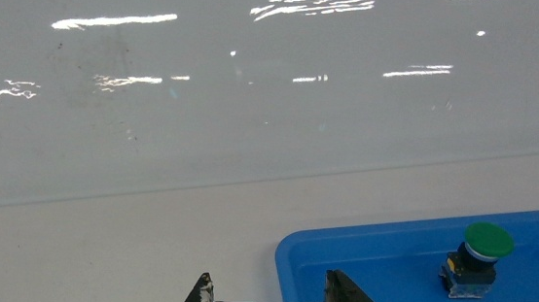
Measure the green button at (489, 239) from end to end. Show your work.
Real size ≈ 4.0 cm
Edge pixels: (465, 239), (513, 239)
Apparent size = 513 - 465 = 48 px
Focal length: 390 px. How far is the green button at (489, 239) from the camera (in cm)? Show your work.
Distance = focal length · real size / apparent size = 390 · 4.0 / 48 = 32.5 cm
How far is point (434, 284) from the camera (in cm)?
40.1
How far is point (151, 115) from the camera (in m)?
0.51
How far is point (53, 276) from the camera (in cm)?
43.8
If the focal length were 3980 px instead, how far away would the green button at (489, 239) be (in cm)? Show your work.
Distance = focal length · real size / apparent size = 3980 · 4.0 / 48 = 331.7 cm
